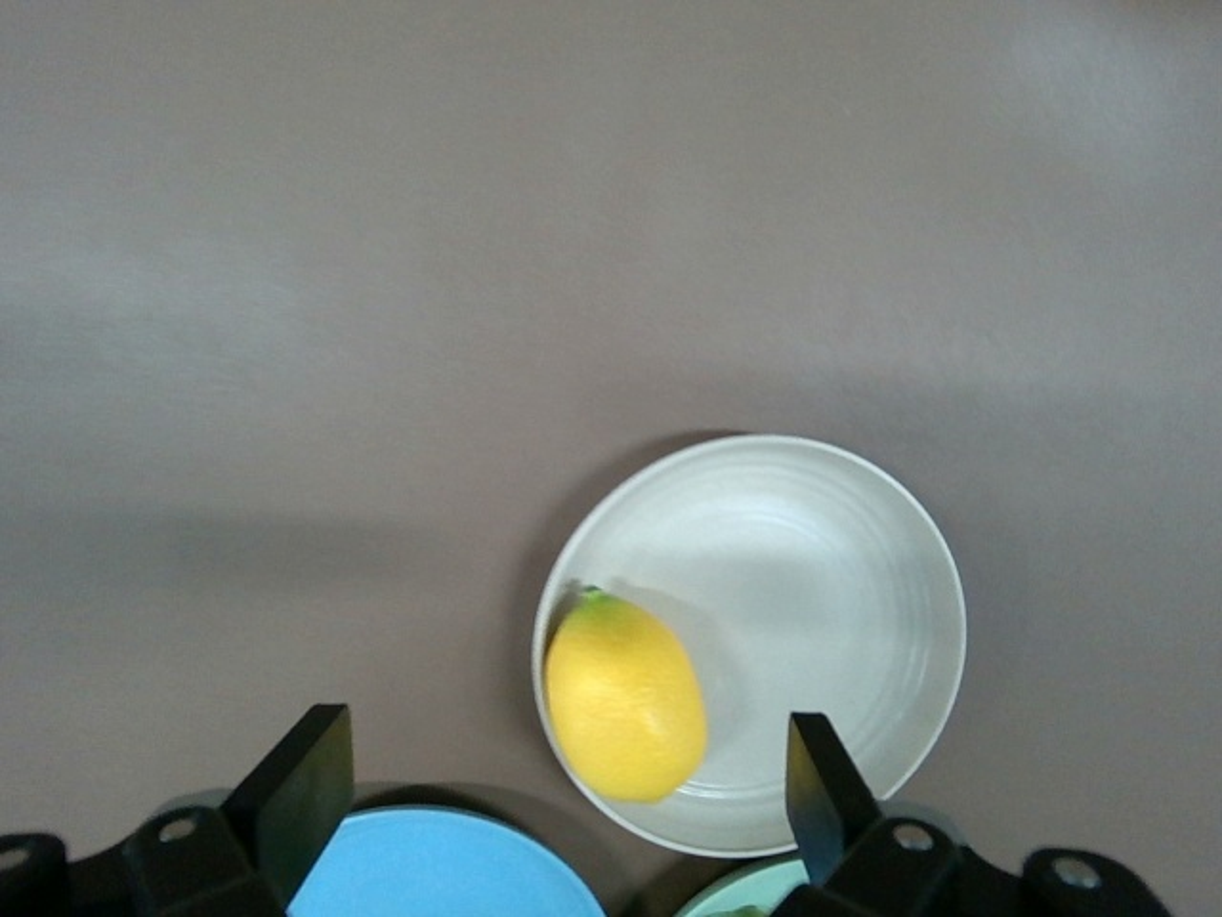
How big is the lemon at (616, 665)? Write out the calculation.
True size ~ 8.4 cm
Endpoints: (602, 592), (644, 802)
Size in pixels = sqrt((644 - 602)**2 + (802 - 592)**2) = 214 px
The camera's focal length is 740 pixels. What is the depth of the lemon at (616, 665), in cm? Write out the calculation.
Depth = focal length * true size / size in pixels = 740 * 8.4 / 214 = 29.0 cm
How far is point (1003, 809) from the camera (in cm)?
37.8
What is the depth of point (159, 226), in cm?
30.1
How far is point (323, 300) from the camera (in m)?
0.312
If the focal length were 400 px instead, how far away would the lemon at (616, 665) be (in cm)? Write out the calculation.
Depth = focal length * true size / size in pixels = 400 * 8.4 / 214 = 15.7 cm
